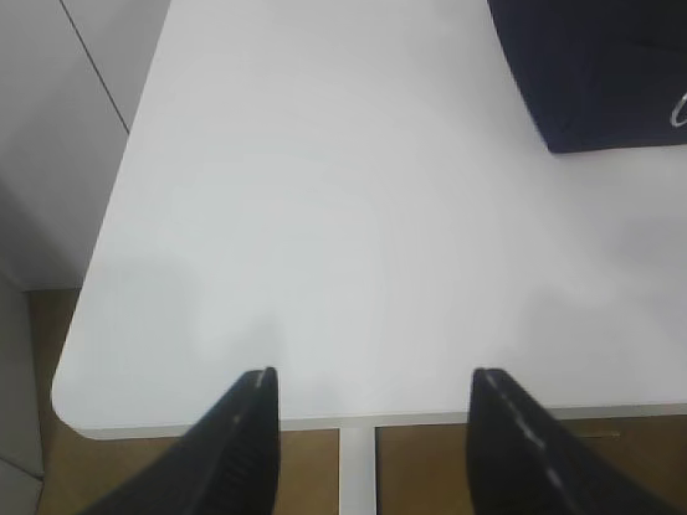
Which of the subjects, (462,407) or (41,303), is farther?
(41,303)

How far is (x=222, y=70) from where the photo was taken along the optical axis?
0.446 meters

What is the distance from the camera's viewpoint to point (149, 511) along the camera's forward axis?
0.237 ft

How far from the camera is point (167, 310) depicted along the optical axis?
0.323m

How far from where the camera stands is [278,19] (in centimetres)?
48.0

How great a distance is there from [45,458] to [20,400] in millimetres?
105

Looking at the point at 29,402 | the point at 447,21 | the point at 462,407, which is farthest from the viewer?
the point at 29,402

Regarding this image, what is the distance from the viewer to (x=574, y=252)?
33.1 cm

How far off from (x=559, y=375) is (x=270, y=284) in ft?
0.502

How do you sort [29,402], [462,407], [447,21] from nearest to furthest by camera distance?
[462,407]
[447,21]
[29,402]

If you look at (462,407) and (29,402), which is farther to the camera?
(29,402)

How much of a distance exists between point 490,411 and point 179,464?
0.164ft

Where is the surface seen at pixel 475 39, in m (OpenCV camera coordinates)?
(0.098, -0.163, 0.454)

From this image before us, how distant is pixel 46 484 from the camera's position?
1013 mm

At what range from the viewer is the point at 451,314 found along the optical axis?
311 mm

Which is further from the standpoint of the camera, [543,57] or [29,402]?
[29,402]

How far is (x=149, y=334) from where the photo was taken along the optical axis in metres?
0.315

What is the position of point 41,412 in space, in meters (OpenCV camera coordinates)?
(-0.521, 0.268, 1.087)

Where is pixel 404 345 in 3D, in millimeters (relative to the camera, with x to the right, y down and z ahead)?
(30, 44, 301)

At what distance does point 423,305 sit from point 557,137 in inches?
5.78

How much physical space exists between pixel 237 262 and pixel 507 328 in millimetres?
149

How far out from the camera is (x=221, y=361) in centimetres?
30.3

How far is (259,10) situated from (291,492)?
27.81 inches
